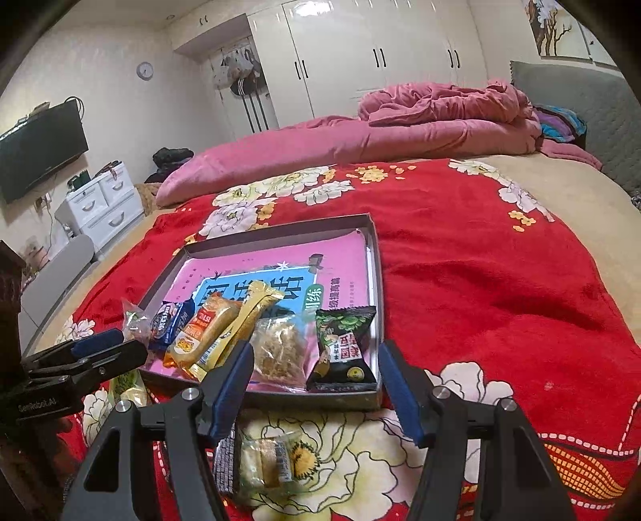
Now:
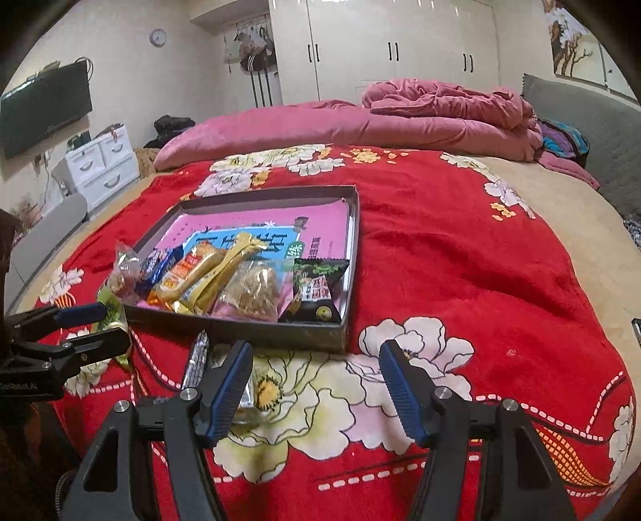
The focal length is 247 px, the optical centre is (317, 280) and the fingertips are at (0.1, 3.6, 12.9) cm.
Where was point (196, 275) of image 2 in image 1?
[211, 335]
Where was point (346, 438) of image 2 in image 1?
[389, 500]
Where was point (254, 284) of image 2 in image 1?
[275, 347]
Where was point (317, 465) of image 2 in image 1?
out of view
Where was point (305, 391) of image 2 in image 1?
[343, 457]
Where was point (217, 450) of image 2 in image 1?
[257, 517]
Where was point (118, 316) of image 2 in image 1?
[135, 381]
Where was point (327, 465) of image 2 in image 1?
out of view
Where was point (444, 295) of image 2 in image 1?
[477, 331]
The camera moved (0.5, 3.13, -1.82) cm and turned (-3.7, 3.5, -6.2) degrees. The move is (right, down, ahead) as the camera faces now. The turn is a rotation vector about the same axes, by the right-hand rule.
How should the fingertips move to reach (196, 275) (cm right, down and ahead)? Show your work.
In image 1: (211, 335)
Lens distortion: too large to triangulate
Depth by eye ≈ 22.9 cm
Right of the camera ≈ -12.4 cm
Down from the camera ≈ -0.5 cm
From the fingertips = (right, down, depth) - fingertips = (-12.4, -0.5, 22.9) - (0.1, 3.6, 12.9) = (-12.5, -4.1, 10.0) cm
Between the fingers? no
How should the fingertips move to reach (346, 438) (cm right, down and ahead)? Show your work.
In image 1: (389, 500)
Lens distortion: too large to triangulate
Depth by eye ≈ 12.6 cm
Right of the camera ≈ 1.7 cm
Down from the camera ≈ 9.5 cm
From the fingertips = (right, down, depth) - fingertips = (1.7, 9.5, 12.6) - (0.1, 3.6, 12.9) = (1.6, 5.9, -0.3) cm
Between the fingers? no
